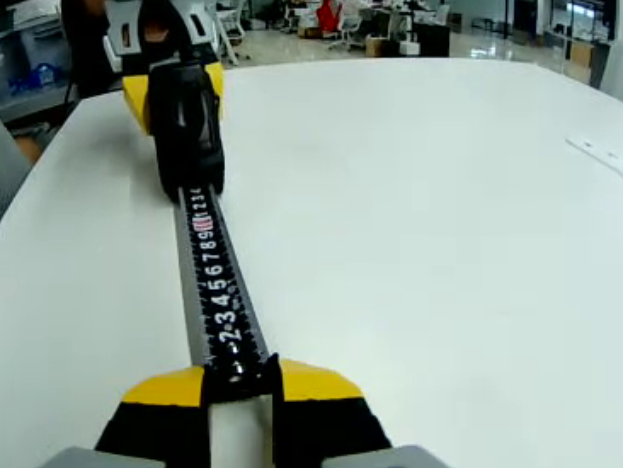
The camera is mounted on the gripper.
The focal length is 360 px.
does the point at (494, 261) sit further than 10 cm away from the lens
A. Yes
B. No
A
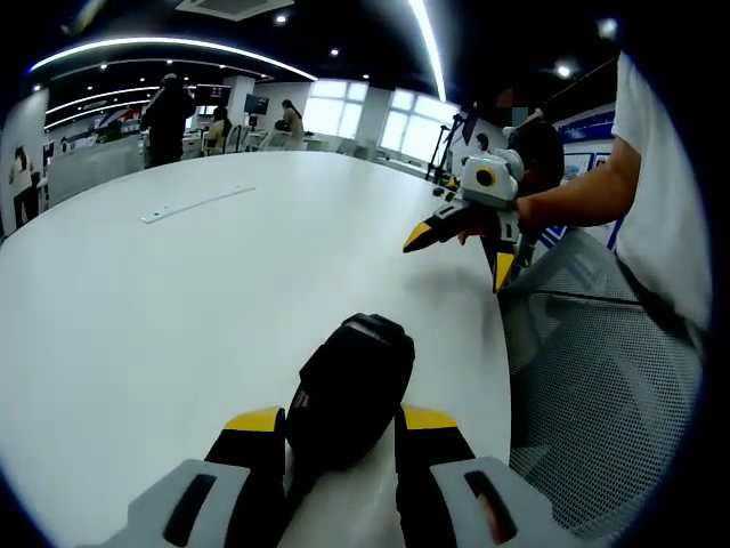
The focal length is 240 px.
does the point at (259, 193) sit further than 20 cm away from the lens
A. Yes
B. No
A
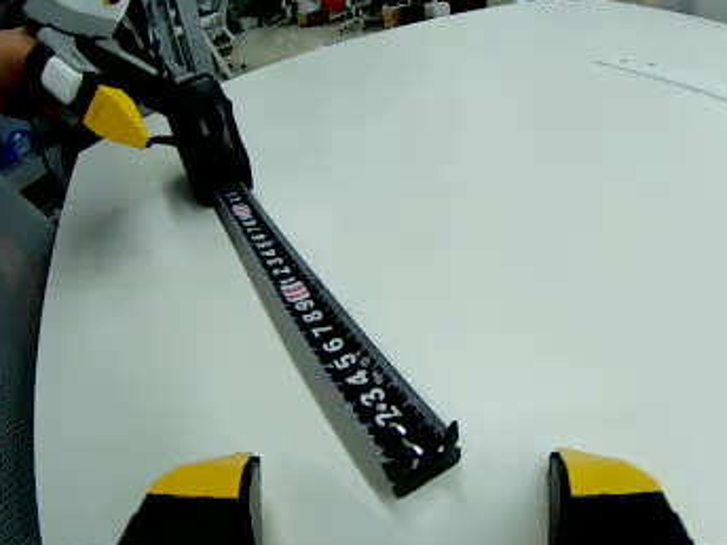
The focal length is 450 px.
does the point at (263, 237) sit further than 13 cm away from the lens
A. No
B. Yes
B
